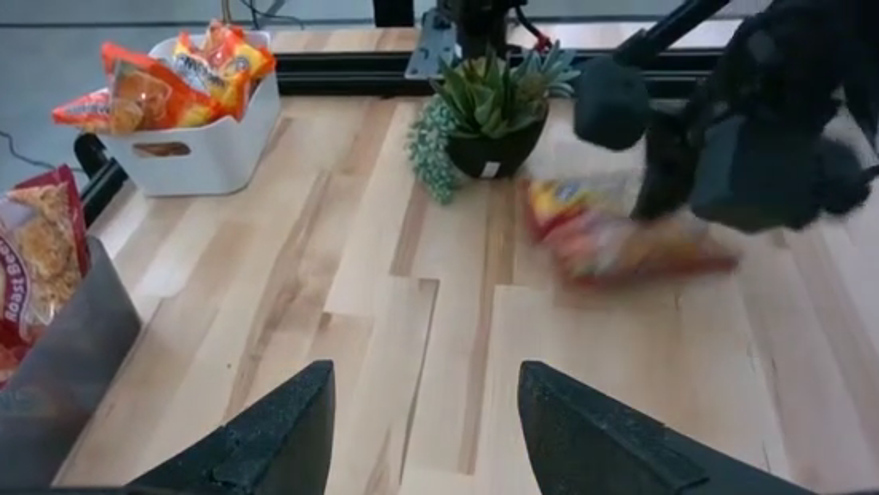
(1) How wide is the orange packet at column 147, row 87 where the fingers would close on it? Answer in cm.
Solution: Approx. 5.7 cm.
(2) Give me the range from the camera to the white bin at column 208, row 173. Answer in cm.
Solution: Approx. 49.9 cm.
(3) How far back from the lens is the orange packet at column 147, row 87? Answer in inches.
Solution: Approx. 17.3 in.
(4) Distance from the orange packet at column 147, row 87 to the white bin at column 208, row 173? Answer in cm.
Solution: Approx. 9.1 cm.
